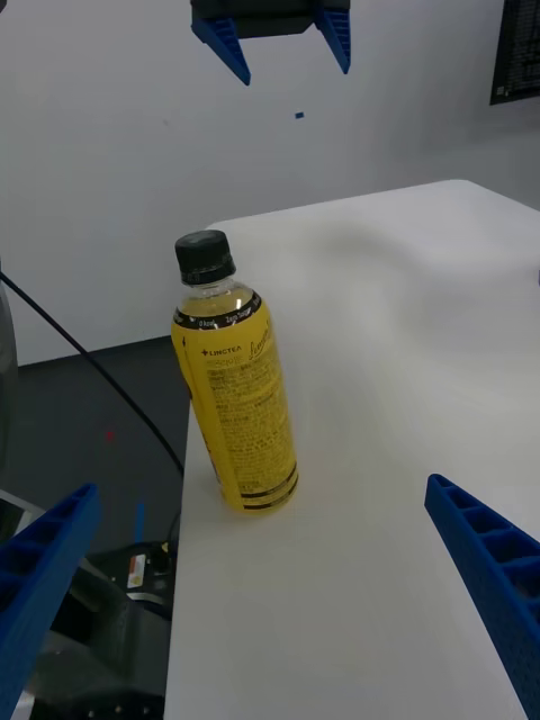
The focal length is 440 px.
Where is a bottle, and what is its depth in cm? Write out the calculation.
Location: (225, 345)
Edge pixels: (186, 383), (278, 360)
Apparent size = sqrt((278 - 186)^2 + (383 - 360)^2) = 95 px
Actual size ≈ 5.9 cm
Depth = focal length * actual size / apparent size = 440 * 5.9 / 95 = 27.3 cm
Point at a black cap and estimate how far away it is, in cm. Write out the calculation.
Location: (203, 255)
Edge pixels: (179, 263), (228, 251)
Apparent size = sqrt((228 - 179)^2 + (263 - 251)^2) = 50 px
Actual size ≈ 2.8 cm
Depth = focal length * actual size / apparent size = 440 * 2.8 / 50 = 24.6 cm
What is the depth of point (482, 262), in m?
0.630
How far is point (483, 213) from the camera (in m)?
0.790
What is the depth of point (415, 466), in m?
0.351
